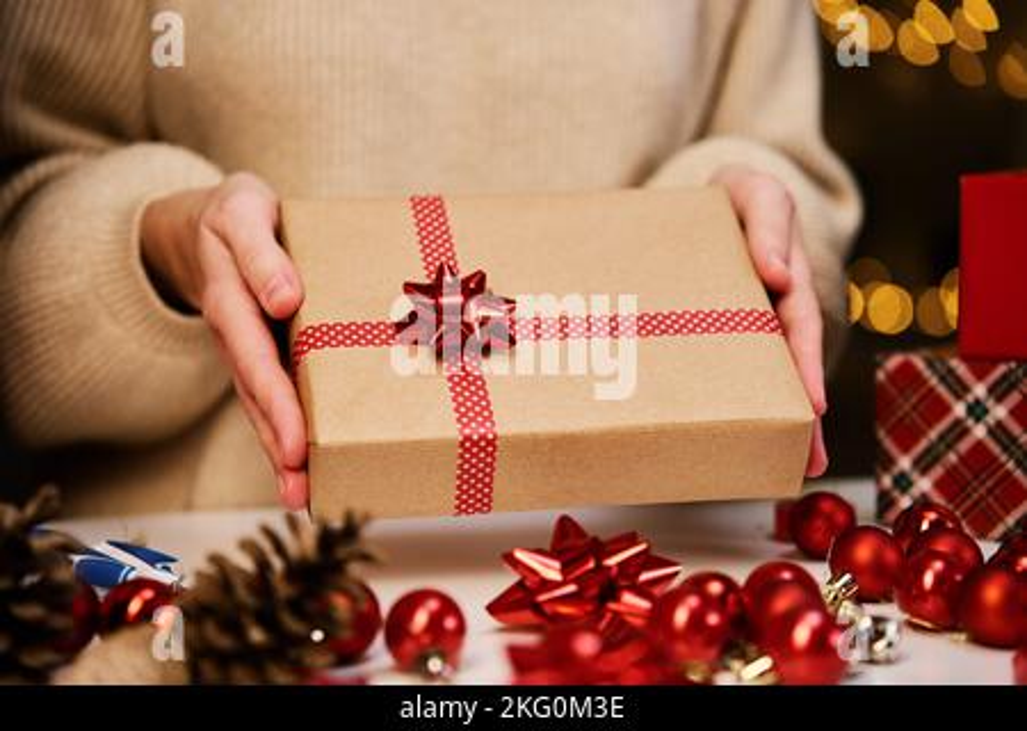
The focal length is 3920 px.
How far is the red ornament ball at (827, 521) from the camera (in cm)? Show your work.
Edge pixels: (822, 490), (822, 559)
Physical span ~ 3.0 cm
Span in pixels = 559 - 490 = 69 px
Distance from the camera = focal length * physical span / span in pixels = 3920 * 3.0 / 69 = 170.4 cm
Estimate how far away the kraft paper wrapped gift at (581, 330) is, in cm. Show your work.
Edge pixels: (292, 363), (782, 337)
Physical span ~ 21.0 cm
Span in pixels = sqrt((782 - 292)**2 + (363 - 337)**2) = 491 px
Distance from the camera = focal length * physical span / span in pixels = 3920 * 21.0 / 491 = 167.7 cm
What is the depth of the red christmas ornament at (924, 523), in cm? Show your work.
Edge pixels: (893, 535), (954, 511)
Physical span ~ 2.8 cm
Span in pixels = sqrt((954 - 893)**2 + (535 - 511)**2) = 66 px
Distance from the camera = focal length * physical span / span in pixels = 3920 * 2.8 / 66 = 166.3 cm
